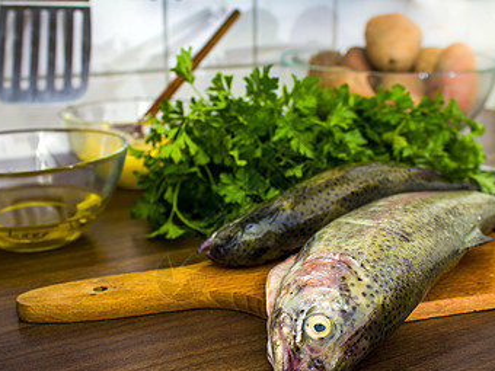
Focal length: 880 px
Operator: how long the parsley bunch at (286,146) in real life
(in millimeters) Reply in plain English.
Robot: About 312mm.
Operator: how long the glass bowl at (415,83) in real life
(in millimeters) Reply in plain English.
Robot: About 217mm.
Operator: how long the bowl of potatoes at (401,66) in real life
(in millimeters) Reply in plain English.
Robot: About 215mm.
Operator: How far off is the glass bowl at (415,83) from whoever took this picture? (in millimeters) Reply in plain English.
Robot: Estimated at 886mm.
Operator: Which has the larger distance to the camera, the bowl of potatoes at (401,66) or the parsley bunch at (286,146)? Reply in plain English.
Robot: It's the bowl of potatoes.
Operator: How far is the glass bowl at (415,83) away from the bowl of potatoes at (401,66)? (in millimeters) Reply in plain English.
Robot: My estimate is 33mm.
